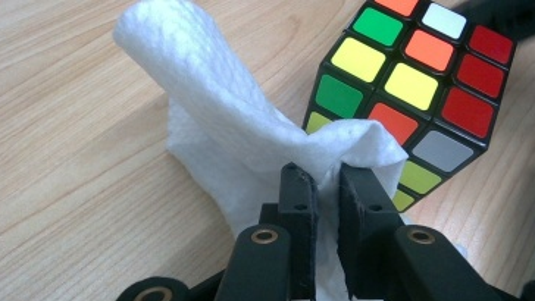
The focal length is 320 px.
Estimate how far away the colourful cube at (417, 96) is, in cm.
9.8
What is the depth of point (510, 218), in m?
0.15
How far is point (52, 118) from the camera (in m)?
0.14
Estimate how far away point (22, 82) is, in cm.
14.3
